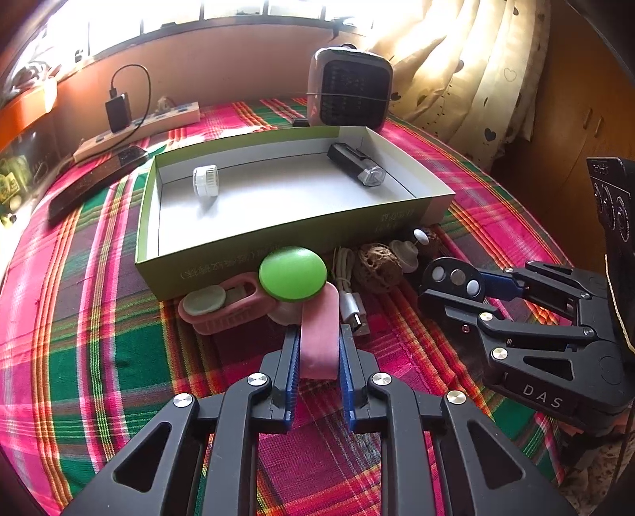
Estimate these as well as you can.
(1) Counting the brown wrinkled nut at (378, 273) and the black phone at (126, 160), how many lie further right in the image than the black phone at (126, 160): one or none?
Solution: One
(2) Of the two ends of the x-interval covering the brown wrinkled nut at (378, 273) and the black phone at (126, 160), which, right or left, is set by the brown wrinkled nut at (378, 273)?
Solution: Right
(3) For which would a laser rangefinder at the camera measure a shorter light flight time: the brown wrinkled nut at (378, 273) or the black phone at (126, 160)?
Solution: The brown wrinkled nut
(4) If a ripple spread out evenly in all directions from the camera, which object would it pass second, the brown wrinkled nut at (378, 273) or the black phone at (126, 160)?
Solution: The black phone
